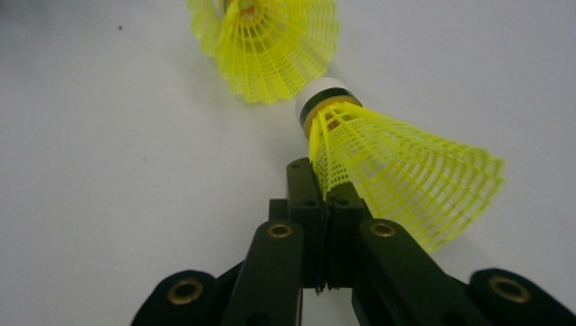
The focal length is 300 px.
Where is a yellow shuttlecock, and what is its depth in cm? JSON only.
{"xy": [269, 38], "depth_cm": 17.9}
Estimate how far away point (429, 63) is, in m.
0.194
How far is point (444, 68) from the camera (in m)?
0.192
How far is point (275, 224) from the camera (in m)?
0.073
